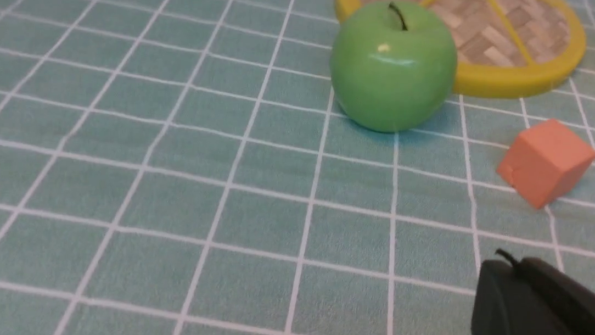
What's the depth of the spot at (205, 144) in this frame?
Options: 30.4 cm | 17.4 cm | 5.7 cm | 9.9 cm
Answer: 30.4 cm
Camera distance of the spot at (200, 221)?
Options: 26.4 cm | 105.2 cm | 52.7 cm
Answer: 26.4 cm
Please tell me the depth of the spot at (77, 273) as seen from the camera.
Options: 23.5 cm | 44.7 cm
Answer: 23.5 cm
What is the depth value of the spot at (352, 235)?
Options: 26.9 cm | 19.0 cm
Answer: 26.9 cm
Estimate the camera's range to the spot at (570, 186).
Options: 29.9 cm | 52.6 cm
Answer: 29.9 cm
